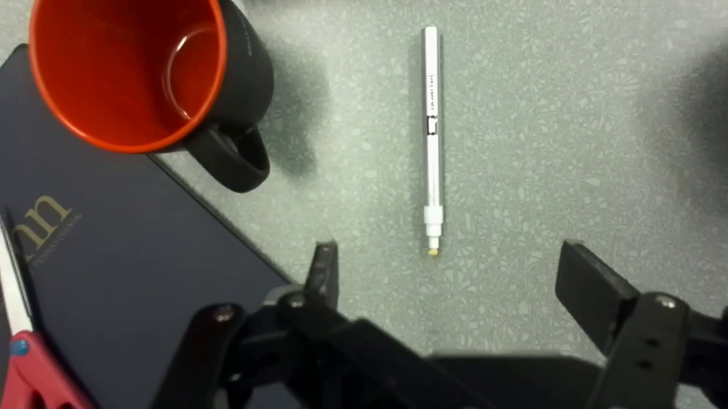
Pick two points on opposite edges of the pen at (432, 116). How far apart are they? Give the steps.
True size: about 13.1 cm
Edge pixels: (432, 26), (433, 255)
Size in pixels = sqrt((433 - 432)^2 + (255 - 26)^2) = 229 px
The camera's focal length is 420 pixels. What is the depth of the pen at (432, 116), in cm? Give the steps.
Depth = focal length * true size / size in pixels = 420 * 13.1 / 229 = 24.0 cm
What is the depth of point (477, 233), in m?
0.246
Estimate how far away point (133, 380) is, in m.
0.267
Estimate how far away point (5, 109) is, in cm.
26.7
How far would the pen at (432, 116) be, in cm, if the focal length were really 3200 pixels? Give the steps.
Depth = focal length * true size / size in pixels = 3200 * 13.1 / 229 = 183.1 cm
